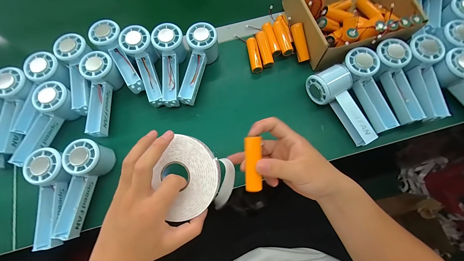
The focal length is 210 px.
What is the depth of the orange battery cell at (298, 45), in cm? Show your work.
Edges: (295, 23), (304, 61)
Real span ≈ 7.7 cm
Apparent span = √((304 − 295)² + (61 − 23)²) = 39 px
Depth = focal length × real span ÷ apparent span = 210 × 7.7 ÷ 39 = 41.5 cm
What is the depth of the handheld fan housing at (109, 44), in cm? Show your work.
Edges: (92, 25), (144, 90)
Real span ≈ 16.0 cm
Apparent span = √((144 − 92)² + (90 − 25)²) = 83 px
Depth = focal length × real span ÷ apparent span = 210 × 16.0 ÷ 83 = 40.5 cm
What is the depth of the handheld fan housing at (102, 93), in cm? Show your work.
Edges: (98, 50), (105, 137)
Real span ≈ 16.1 cm
Apparent span = √((105 − 98)² + (137 − 50)²) = 87 px
Depth = focal length × real span ÷ apparent span = 210 × 16.1 ÷ 87 = 38.9 cm
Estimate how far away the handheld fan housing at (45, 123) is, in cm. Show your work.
Edges: (8, 161), (71, 102)
Real span ≈ 15.7 cm
Apparent span = √((71 − 8)² + (161 − 102)²) = 86 px
Depth = focal length × real span ÷ apparent span = 210 × 15.7 ÷ 86 = 38.3 cm
